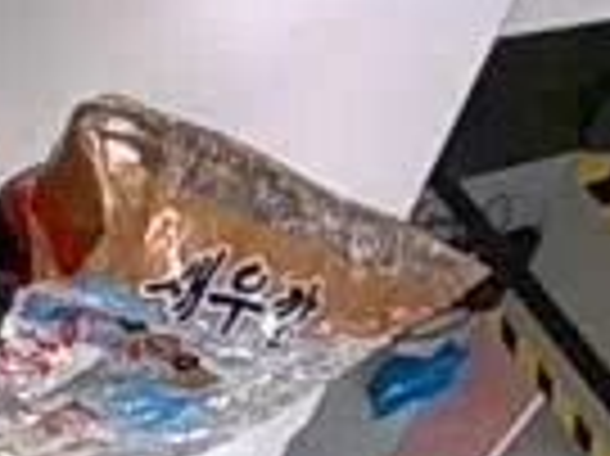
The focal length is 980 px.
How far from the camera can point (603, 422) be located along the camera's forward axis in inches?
107.95

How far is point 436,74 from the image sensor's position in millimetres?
593

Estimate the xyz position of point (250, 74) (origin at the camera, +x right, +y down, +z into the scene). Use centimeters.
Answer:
(-2.8, -7.9, 51.1)

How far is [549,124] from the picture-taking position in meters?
2.41

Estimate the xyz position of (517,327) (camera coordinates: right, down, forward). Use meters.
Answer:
(0.640, 0.302, 2.948)

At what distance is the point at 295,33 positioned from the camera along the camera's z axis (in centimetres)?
50.4

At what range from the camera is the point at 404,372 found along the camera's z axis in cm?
301.4

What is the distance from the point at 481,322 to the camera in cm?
319.4

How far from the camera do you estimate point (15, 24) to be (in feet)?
1.35

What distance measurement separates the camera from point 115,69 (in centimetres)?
46.1

